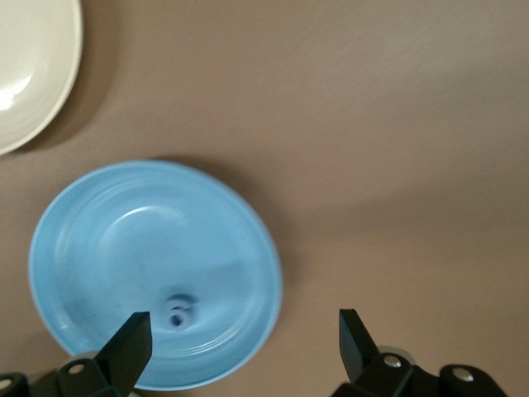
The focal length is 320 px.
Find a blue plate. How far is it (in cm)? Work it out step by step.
Position in the image: (142, 236)
Edges: (42, 217), (271, 329)
Size in the image = √((271 - 42)² + (329 - 217)²) = 255 px
Real size ≈ 19.5 cm
Distance from the camera = focal length · real size / size in the image = 320 · 19.5 / 255 = 24.5 cm
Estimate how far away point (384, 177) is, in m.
0.253
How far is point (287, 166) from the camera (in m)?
0.252
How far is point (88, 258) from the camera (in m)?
0.264
